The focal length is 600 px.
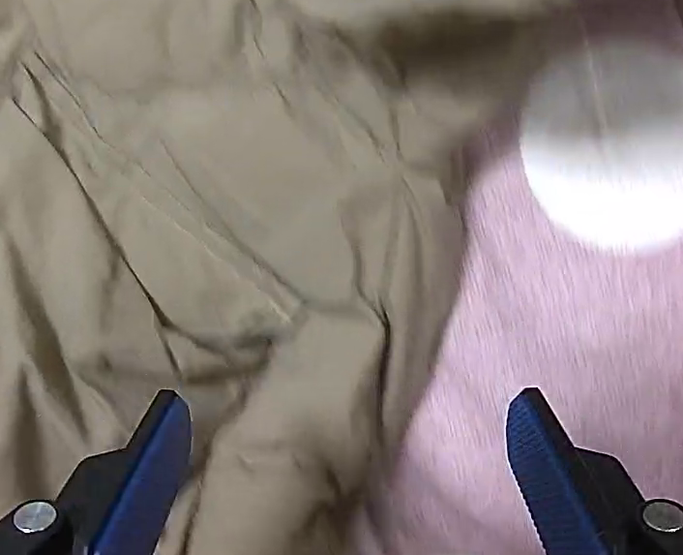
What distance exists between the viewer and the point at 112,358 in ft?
0.683

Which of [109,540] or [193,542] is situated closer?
[109,540]

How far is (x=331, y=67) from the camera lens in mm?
191

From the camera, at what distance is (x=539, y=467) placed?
0.094 meters

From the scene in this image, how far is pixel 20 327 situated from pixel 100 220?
0.178ft

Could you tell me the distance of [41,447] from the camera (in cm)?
20.8

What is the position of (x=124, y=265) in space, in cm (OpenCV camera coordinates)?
(-8.1, -0.4, 21.2)

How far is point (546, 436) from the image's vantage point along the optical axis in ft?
0.307

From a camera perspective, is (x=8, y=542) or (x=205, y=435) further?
(x=205, y=435)

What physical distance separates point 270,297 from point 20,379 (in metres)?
0.107

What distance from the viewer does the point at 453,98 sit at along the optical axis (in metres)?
0.180

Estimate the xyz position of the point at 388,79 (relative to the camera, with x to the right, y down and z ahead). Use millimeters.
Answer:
(15, -64, 185)

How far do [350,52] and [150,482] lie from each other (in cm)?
14.9

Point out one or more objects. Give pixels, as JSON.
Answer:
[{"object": "tan puffer jacket", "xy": [154, 81]}]

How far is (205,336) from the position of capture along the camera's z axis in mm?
207

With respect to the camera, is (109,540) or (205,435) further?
(205,435)

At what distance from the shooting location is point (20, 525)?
0.070m
